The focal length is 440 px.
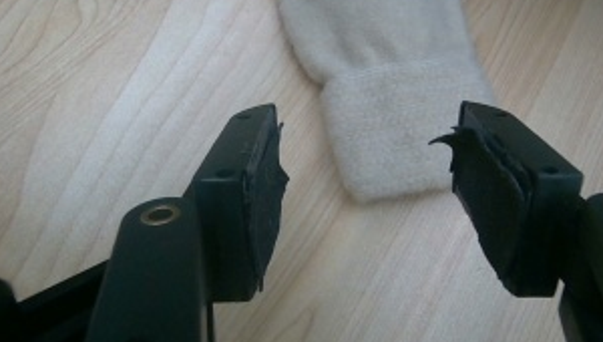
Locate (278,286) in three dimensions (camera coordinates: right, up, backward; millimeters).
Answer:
(-8, -44, -170)

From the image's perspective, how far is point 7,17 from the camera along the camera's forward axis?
0.640ft

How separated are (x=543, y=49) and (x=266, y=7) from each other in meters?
0.14

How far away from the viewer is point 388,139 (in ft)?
0.56

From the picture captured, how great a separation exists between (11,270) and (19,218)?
0.062 ft

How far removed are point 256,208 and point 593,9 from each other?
0.771 feet

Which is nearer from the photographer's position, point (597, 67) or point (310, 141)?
point (310, 141)

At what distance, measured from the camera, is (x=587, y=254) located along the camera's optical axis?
0.226 ft

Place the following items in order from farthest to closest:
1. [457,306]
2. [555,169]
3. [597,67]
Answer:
1. [597,67]
2. [457,306]
3. [555,169]

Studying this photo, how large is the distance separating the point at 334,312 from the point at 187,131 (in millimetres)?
94

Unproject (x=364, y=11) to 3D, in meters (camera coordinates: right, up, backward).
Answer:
(0.027, 0.067, -0.178)

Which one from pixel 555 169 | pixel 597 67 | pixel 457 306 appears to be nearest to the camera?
pixel 555 169

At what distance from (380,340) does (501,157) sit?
10.6 cm

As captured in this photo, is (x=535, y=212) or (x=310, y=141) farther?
(x=310, y=141)

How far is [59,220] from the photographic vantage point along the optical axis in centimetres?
17.3

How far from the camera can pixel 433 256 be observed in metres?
0.18

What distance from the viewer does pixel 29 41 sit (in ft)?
0.63

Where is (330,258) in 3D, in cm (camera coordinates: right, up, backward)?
(1.2, -3.4, -17.4)

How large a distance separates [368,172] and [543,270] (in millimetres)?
92

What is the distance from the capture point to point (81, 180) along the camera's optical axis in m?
0.18

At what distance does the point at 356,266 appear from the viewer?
0.17m

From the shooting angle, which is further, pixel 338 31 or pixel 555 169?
pixel 338 31

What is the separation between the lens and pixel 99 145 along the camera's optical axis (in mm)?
181
